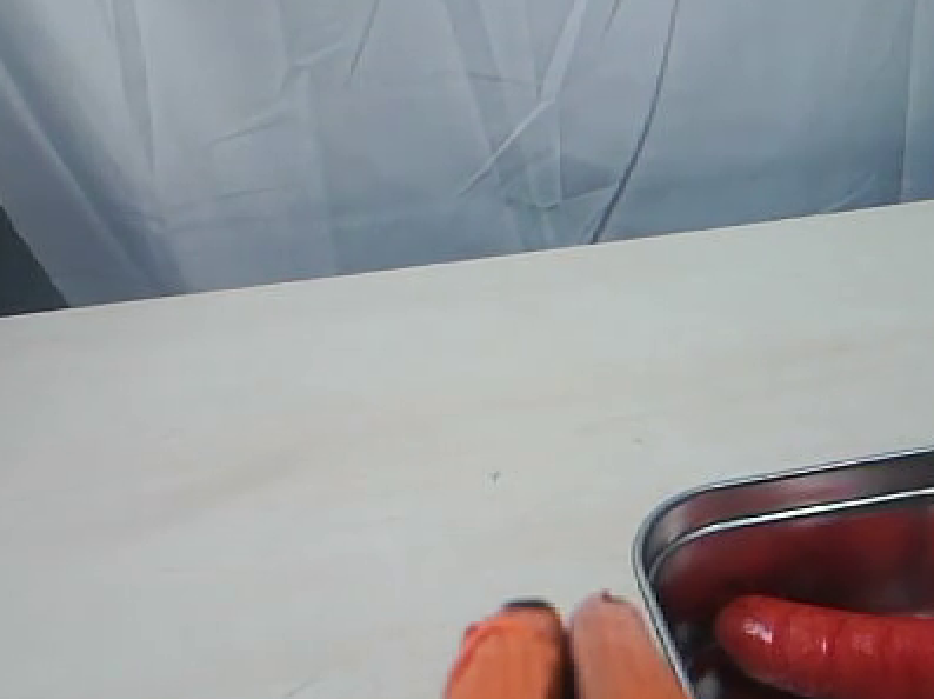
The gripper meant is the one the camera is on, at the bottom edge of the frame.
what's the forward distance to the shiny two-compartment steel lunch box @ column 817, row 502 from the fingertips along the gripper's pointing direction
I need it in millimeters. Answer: Around 235 mm forward.
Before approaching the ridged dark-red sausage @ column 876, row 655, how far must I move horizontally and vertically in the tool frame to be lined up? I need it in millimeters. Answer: The sideways and vertical offset from the gripper's axis to the ridged dark-red sausage @ column 876, row 655 is 96 mm right and 128 mm down.
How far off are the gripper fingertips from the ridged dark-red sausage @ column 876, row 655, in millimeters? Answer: Something like 254 mm.
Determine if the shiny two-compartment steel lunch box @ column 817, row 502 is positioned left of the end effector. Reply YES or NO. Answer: NO.
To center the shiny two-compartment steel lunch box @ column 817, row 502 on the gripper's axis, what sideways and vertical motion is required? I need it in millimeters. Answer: Move the gripper 84 mm right and 96 mm down.
